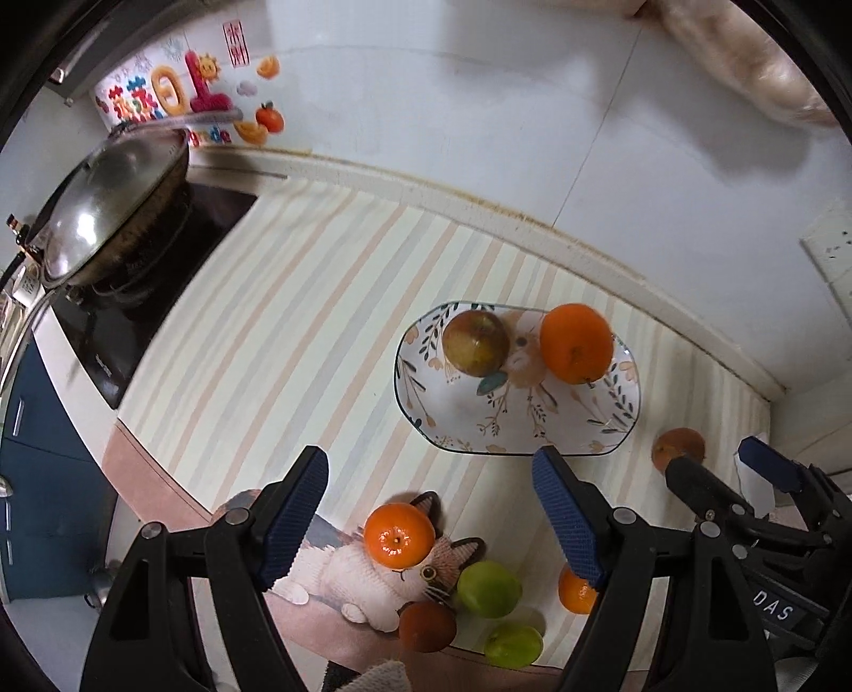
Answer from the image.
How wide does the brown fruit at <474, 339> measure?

Around 62 mm.

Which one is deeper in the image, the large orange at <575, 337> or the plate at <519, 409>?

The plate.

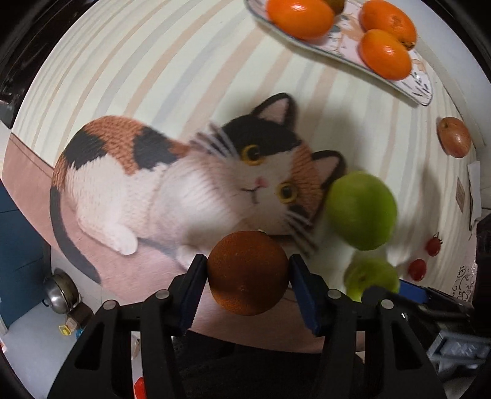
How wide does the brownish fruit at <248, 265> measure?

Around 46 mm.

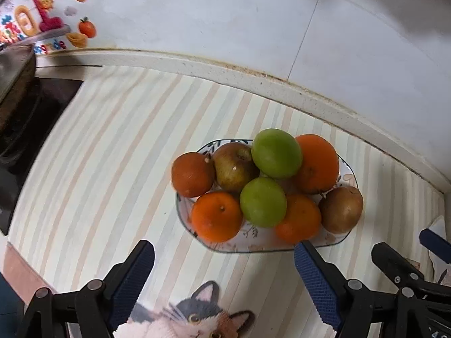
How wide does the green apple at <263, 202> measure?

Around 51 mm.

